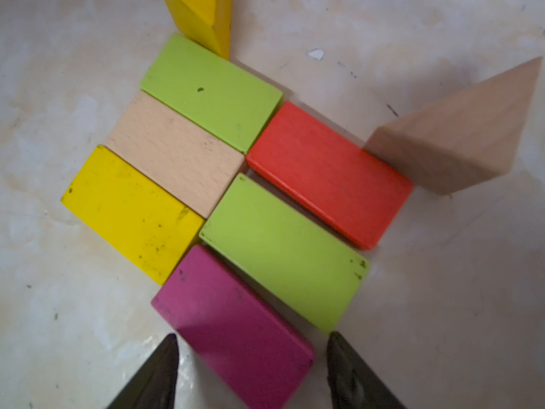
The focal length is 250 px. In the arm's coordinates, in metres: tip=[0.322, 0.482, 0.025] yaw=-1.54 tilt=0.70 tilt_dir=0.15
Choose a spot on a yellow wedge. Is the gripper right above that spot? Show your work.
Yellow wedge: at (200, 18)
Going straight down, the gripper lands at: (250, 351)
Gap right in the picture ≈ -0.018 m
Gap up in the picture ≈ 0.121 m
Picture right, in the arm's axes = (cos(yaw), sin(yaw)) = (cos(-1.54), sin(-1.54)) = (0.031, -1.000)
Picture up, in the arm's axes = (-sin(yaw), cos(yaw)) = (1.000, 0.031)
Move = gap right × picture right + gap up × picture up = -0.018 × (0.031, -1.000) + 0.121 × (1.000, 0.031) = (0.120, 0.022) m
New position = tip + move = (0.322, 0.482) + (0.120, 0.022) = (0.442, 0.504) m
Distance to move = √(0.120² + 0.022²) = 0.122 m
Lined up (within 0.02 m)? 0.122 ≥ 0.02, so no
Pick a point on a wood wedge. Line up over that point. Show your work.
Wood wedge: at (458, 131)
Going straight down, the gripper lands at: (250, 351)
Gap right in the picture ≈ 0.069 m
Gap up in the picture ≈ 0.069 m
Picture right, in the arm's axes = (cos(yaw), sin(yaw)) = (cos(-1.54), sin(-1.54)) = (0.031, -1.000)
Picture up, in the arm's axes = (-sin(yaw), cos(yaw)) = (1.000, 0.031)
Move = gap right × picture right + gap up × picture up = 0.069 × (0.031, -1.000) + 0.069 × (1.000, 0.031) = (0.071, -0.067) m
New position = tip + move = (0.322, 0.482) + (0.071, -0.067) = (0.393, 0.415) m
Distance to move = √(0.071² + (-0.067)²) = 0.098 m
Already lined up (within 0.02 m)? 0.098 ≥ 0.02, so no
